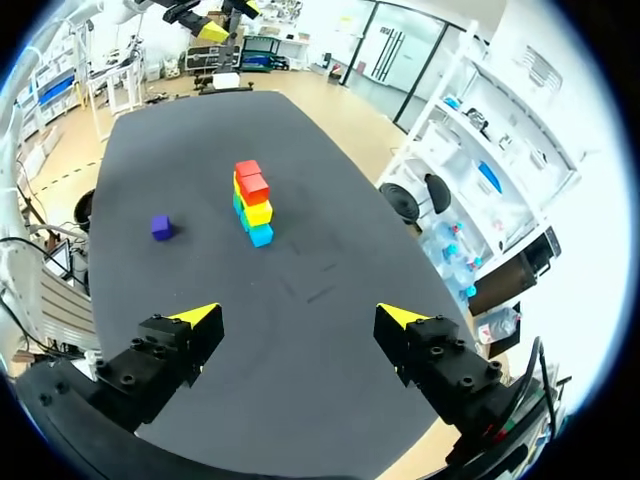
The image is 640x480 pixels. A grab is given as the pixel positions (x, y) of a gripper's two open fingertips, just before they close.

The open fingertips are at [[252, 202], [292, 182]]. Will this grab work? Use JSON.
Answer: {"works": false, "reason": "finger_hits_object"}

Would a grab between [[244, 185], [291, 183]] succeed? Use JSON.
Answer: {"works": false, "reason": "finger_hits_object"}

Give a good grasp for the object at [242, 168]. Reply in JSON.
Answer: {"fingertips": [[229, 203], [268, 180]]}

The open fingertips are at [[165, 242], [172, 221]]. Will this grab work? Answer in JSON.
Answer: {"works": true}

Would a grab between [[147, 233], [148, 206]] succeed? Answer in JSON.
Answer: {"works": false, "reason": "misses"}

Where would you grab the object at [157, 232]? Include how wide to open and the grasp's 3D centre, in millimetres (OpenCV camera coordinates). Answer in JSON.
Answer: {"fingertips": [[150, 233], [177, 228]], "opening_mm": 53, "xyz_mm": [-244, -3, 303]}

